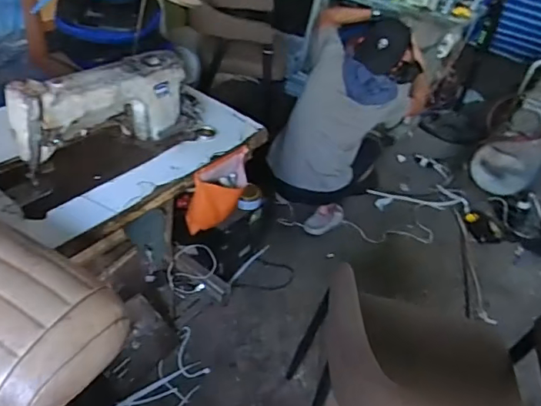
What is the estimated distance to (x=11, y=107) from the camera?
91.2cm

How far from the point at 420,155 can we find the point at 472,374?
153.9 cm

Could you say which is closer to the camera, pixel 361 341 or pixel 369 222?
pixel 361 341

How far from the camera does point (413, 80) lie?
221.2 centimetres

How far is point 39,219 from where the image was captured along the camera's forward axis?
0.986m

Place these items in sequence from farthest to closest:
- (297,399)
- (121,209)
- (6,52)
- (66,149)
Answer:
(6,52) → (297,399) → (66,149) → (121,209)

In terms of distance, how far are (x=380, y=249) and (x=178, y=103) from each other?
1.206 m

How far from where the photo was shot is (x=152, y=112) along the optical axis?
3.857 ft

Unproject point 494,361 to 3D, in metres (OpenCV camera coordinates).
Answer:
(0.529, 0.377, 1.269)

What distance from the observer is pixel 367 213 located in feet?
7.992

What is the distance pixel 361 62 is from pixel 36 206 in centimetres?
134.8

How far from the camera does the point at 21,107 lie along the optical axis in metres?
0.899

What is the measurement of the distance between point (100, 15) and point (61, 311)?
1.636 meters

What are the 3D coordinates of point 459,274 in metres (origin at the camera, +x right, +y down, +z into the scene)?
(0.794, 0.302, 2.232)

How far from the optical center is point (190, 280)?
1.857 meters

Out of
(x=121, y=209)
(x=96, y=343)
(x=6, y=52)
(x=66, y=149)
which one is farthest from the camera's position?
(x=6, y=52)

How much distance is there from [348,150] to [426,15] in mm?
890

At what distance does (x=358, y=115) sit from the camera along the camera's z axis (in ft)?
6.295

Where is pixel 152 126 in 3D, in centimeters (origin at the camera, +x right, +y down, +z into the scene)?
(-28.9, -18.6, 119.8)

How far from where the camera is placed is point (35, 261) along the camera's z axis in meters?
0.752

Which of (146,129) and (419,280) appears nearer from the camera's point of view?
(146,129)

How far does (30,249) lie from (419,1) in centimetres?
225.3

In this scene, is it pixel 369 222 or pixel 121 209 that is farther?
pixel 369 222
